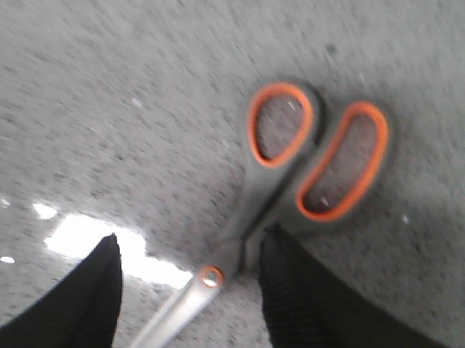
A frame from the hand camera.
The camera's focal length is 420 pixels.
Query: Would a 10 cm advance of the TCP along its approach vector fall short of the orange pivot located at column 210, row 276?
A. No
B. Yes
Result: A
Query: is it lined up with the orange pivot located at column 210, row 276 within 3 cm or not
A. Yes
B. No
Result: B
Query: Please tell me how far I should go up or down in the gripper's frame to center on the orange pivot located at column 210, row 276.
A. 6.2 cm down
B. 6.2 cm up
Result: A
